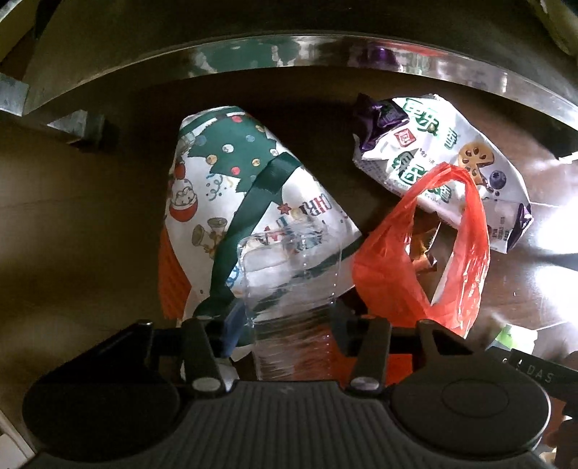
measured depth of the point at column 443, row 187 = 0.181 meters
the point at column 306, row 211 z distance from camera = 0.168 meters
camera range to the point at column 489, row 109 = 0.188 meters
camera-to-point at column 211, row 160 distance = 0.157 meters
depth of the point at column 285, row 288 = 0.165 meters
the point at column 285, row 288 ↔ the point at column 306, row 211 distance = 0.049 meters
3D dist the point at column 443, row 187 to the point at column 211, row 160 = 0.169 meters
